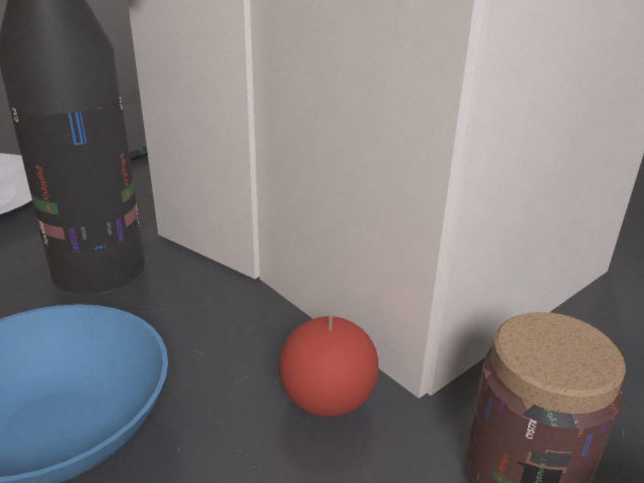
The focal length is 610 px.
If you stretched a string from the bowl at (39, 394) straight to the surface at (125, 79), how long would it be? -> Approximately 29.0 in
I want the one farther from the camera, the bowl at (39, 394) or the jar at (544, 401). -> The bowl
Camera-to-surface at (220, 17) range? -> Approximately 16.8 in
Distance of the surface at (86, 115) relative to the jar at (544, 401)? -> Approximately 13.8 in
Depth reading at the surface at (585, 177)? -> Approximately 17.0 in
